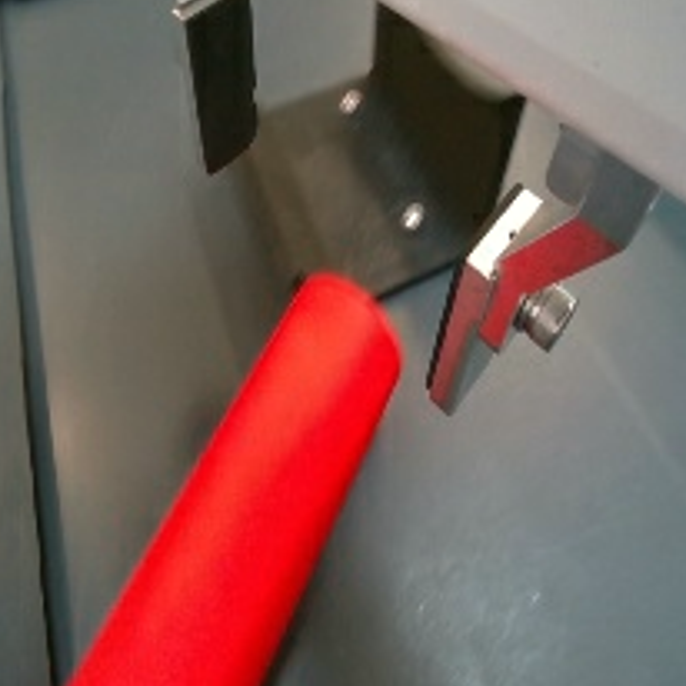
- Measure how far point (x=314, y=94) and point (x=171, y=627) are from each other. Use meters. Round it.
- 0.25 meters
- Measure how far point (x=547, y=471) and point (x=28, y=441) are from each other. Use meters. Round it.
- 0.22 meters
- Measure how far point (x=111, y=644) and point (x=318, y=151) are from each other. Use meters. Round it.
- 0.22 meters
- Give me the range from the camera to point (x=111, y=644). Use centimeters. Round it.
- 15 centimeters
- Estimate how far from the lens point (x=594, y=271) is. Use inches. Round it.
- 11 inches
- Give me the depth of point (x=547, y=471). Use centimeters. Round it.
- 23 centimeters
